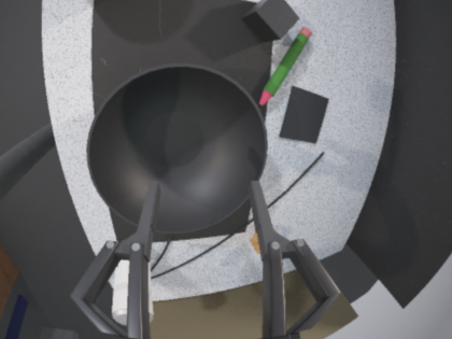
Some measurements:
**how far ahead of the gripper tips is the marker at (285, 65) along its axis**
16.0 centimeters.

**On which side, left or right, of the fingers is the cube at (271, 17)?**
Right.

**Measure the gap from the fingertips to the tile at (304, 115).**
22.3 centimeters.

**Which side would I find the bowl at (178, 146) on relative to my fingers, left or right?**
Left.

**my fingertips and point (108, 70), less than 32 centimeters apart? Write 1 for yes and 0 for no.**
1

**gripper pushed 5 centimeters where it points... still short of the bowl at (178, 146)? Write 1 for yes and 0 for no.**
1

